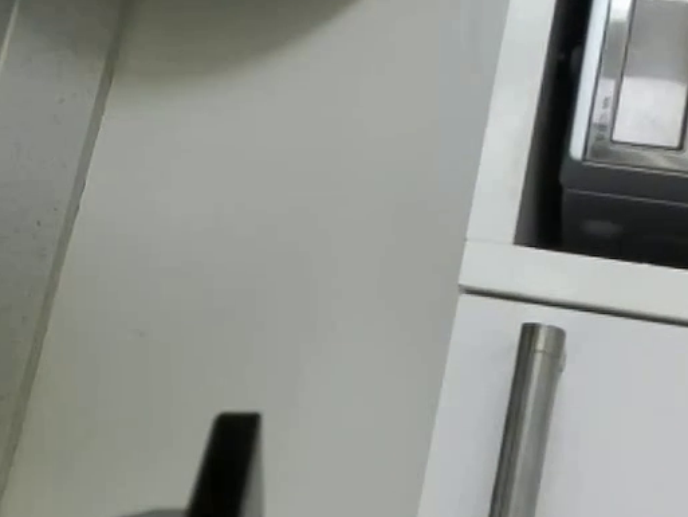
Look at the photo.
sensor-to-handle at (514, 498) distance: 334 mm.
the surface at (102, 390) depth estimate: 797 mm.
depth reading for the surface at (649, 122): 398 mm.
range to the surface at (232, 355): 783 mm.
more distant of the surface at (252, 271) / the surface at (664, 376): The surface at (252, 271).
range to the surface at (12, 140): 858 mm.
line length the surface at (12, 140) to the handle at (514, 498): 654 mm.
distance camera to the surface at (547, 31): 406 mm.
